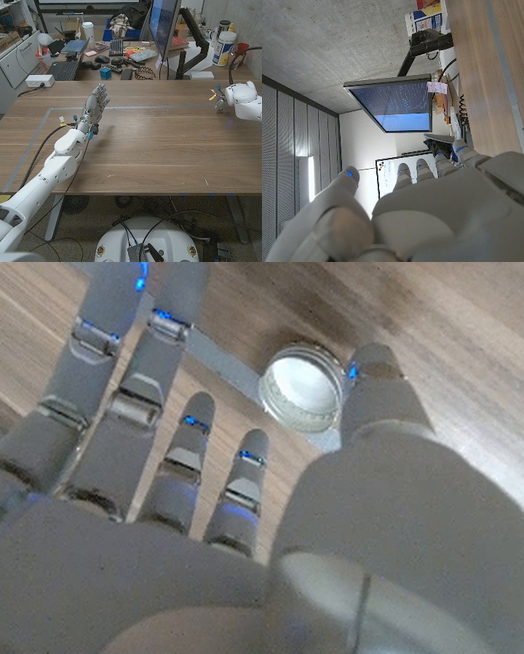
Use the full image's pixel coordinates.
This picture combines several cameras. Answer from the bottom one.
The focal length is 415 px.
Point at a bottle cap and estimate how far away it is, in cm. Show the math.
Location: (299, 390)
Edge pixels: (292, 428), (311, 344)
Apparent span = √((311 − 292)² + (428 − 344)²) = 86 px
Actual span ≈ 3.9 cm
Distance = focal length × actual span / apparent span = 415 × 3.9 / 86 = 18.8 cm
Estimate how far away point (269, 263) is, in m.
0.162
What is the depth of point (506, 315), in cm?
12.9
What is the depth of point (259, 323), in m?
0.184
